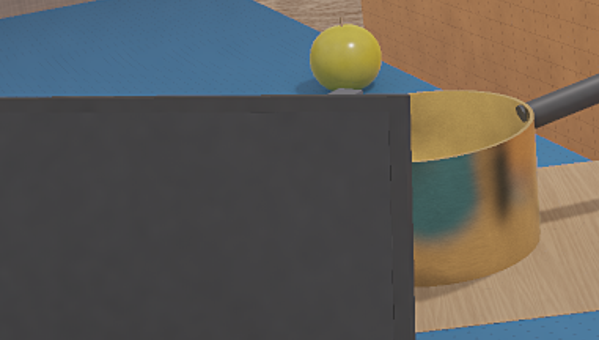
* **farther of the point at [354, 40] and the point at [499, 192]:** The point at [354, 40]
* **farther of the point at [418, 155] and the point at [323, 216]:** The point at [418, 155]
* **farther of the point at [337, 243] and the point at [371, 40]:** The point at [371, 40]
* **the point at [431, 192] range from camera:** 901 mm
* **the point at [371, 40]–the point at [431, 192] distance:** 523 mm
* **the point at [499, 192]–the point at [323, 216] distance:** 256 mm
